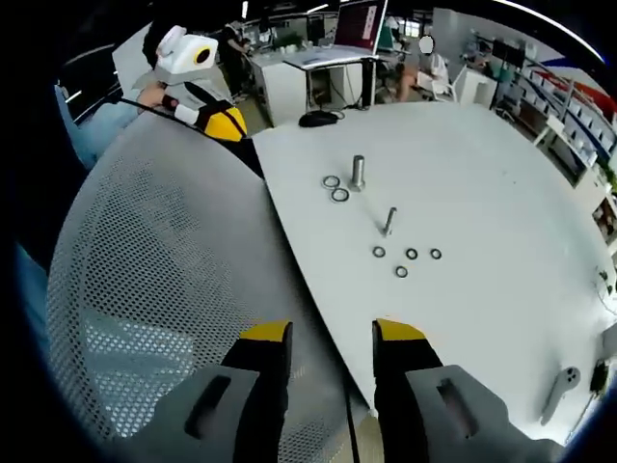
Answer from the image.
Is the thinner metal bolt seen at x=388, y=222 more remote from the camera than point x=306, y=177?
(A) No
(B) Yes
(A)
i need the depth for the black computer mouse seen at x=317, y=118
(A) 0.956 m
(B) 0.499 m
(B)
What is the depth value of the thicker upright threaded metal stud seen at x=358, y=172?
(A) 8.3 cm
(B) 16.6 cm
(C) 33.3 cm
(C)
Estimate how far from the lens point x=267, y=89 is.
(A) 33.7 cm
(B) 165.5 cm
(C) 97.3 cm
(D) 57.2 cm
(B)
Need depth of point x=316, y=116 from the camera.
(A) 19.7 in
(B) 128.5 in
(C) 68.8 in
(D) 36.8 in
(A)
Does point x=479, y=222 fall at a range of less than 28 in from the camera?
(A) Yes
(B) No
(A)
